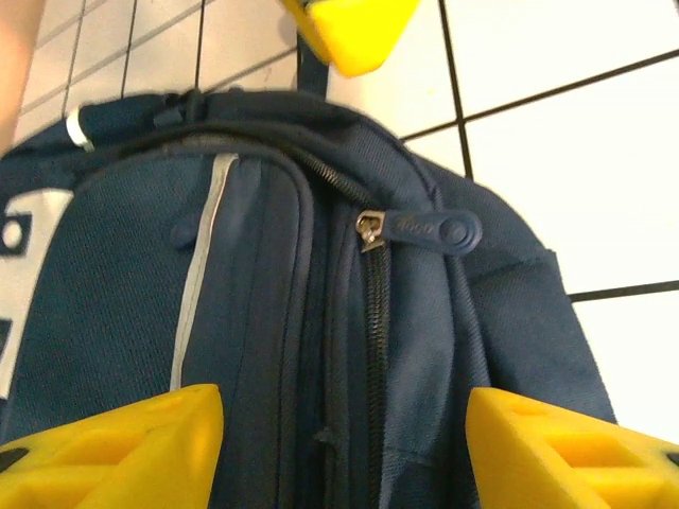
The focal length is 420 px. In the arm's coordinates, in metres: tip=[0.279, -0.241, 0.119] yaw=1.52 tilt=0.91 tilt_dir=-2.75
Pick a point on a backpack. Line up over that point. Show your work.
Backpack: at (265, 297)
Spot straight below the gripper: (393, 407)
Gap right in the picture ≈ -0.043 m
Gap up in the picture ≈ 0.036 m
Picture right, in the arm's axes = (cos(yaw), sin(yaw)) = (cos(1.52), sin(1.52)) = (0.051, 0.999)
Picture up, in the arm's axes = (-sin(yaw), cos(yaw)) = (-0.999, 0.051)
Move = gap right × picture right + gap up × picture up = -0.043 × (0.051, 0.999) + 0.036 × (-0.999, 0.051) = (-0.038, -0.041) m
Target = tip + move = (0.279, -0.241) + (-0.038, -0.041) = (0.241, -0.282) m
Distance to move = √((-0.038)² + (-0.041)²) = 0.056 m
Lined up before moving (within 0.02 m)? 0.056 ≥ 0.02, so no
